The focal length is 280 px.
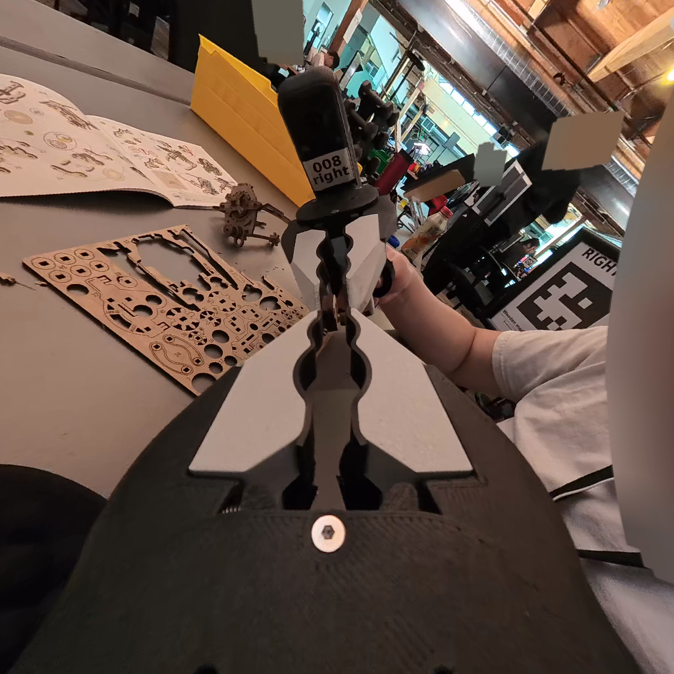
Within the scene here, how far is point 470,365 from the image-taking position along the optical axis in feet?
1.405

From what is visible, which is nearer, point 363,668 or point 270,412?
point 363,668

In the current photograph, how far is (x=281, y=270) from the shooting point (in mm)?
348

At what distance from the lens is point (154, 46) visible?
103.90 inches

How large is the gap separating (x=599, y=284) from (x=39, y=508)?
870 millimetres

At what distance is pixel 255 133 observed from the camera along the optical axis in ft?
1.610

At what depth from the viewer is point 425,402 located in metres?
0.081

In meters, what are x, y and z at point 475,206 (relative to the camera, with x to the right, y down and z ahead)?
(0.849, -0.800, 1.729)

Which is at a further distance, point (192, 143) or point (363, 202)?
point (192, 143)

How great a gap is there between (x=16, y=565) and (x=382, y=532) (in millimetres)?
126

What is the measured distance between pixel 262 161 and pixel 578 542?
0.651 meters

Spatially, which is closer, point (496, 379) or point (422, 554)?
point (422, 554)

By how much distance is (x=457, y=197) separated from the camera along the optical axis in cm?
307.3

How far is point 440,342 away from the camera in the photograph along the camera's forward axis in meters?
0.410

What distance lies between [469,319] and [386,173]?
9.499ft

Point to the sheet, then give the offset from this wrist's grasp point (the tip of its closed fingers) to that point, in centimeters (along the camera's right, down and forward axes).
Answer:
(164,310), offset (-12.5, -0.5, 5.3)

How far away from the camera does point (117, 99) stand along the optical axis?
372 millimetres

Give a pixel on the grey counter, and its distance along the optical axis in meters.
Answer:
[73, 401], 0.143 meters

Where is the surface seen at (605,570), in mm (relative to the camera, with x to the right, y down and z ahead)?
(198, 173, 209)
